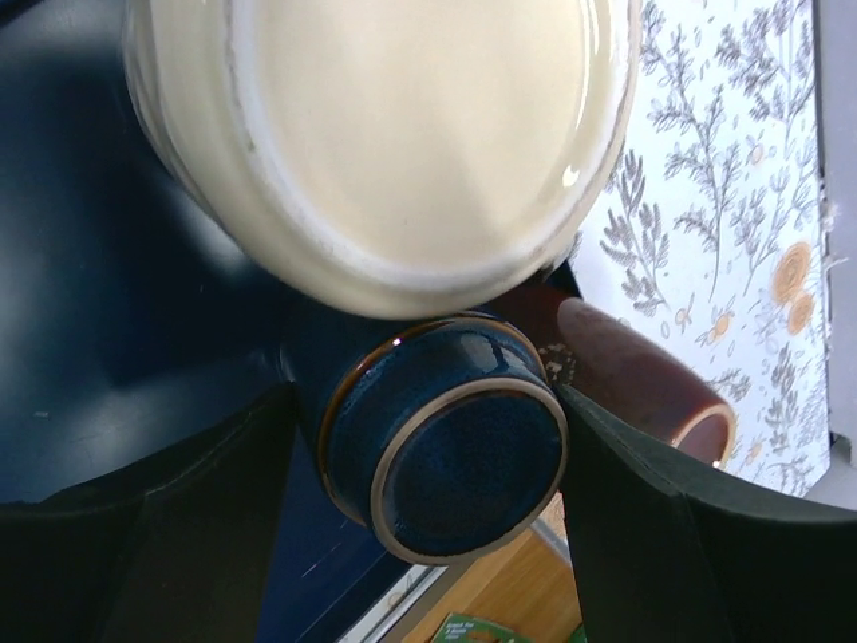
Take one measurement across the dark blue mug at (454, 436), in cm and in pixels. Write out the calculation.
Real span ≈ 6.2 cm
Edges: (303, 426), (567, 445)
Span in pixels = sqrt((567 - 303)^2 + (445 - 426)^2) = 265 px
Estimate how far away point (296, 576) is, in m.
0.20
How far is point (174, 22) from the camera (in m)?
0.06
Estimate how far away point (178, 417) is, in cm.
16.3
